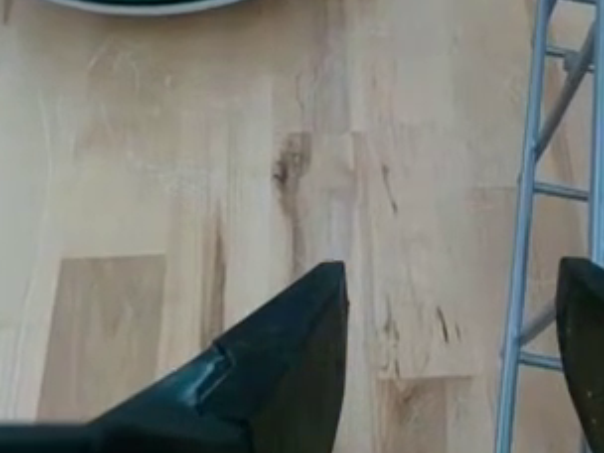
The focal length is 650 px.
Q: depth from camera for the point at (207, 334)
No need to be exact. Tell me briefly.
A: Somewhere near 0.27 m.
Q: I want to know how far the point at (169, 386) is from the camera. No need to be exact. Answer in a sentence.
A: I'd say 0.07 m.
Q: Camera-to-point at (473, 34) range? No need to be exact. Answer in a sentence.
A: That's 0.32 m.
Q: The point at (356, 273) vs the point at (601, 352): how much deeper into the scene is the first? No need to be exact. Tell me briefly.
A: by 0.19 m
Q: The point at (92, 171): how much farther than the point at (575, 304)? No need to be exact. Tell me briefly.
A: Close to 0.21 m.
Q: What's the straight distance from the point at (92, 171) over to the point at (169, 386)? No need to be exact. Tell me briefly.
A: Estimated: 0.25 m.
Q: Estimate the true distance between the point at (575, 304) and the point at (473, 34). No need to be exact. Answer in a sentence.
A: The distance is about 0.25 m.
